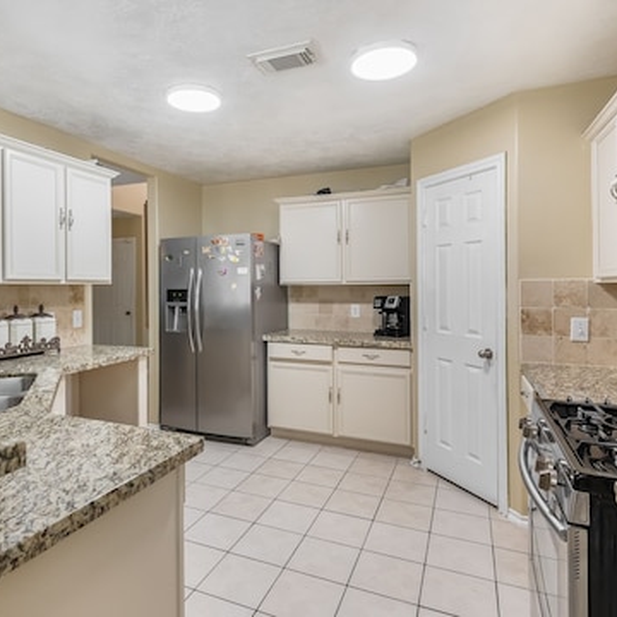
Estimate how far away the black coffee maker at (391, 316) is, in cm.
367.8
